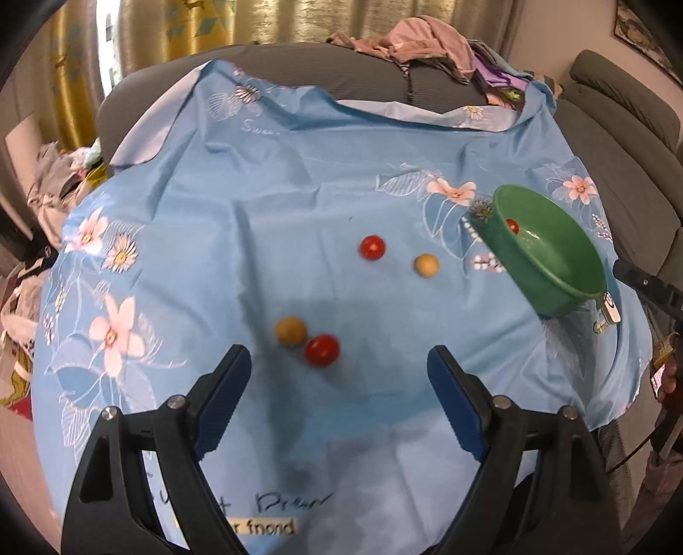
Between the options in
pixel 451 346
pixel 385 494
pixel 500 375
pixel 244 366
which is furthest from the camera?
pixel 451 346

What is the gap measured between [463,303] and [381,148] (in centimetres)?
34.5

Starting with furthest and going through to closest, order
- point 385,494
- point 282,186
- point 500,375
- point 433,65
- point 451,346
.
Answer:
point 433,65 → point 282,186 → point 451,346 → point 500,375 → point 385,494

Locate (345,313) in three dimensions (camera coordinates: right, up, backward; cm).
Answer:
(0.3, -3.3, -24.5)

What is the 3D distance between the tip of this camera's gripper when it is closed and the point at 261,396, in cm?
8.4

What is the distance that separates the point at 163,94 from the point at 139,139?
105 mm

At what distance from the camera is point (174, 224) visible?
27.3cm

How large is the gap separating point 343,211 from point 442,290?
15.7 cm

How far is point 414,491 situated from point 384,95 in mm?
705

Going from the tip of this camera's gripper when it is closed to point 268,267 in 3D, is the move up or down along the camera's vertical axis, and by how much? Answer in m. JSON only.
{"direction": "up", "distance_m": 0.047}

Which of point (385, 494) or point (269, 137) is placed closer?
point (385, 494)

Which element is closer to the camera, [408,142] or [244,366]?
[244,366]

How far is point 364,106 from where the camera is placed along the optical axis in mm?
495

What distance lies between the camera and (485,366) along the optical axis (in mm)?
193

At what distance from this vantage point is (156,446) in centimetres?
4.5

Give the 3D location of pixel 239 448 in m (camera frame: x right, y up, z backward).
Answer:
(-0.076, -0.126, -0.154)

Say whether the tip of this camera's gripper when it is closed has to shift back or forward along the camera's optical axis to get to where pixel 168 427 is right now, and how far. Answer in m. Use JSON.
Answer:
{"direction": "back", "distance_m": 0.077}

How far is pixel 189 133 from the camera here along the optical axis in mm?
386

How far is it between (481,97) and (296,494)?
0.925 meters

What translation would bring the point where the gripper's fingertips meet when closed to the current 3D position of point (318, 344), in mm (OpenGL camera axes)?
(-19, -17, -72)

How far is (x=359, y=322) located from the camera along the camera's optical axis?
0.789 feet

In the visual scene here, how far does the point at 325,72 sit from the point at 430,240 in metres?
0.450

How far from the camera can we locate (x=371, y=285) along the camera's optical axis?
10.52 inches

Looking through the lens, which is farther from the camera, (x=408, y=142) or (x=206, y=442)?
(x=408, y=142)

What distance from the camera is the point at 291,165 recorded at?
0.334 meters

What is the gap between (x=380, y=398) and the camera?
19.7cm

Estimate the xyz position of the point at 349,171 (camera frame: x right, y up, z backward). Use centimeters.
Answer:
(1.1, 16.5, -37.8)
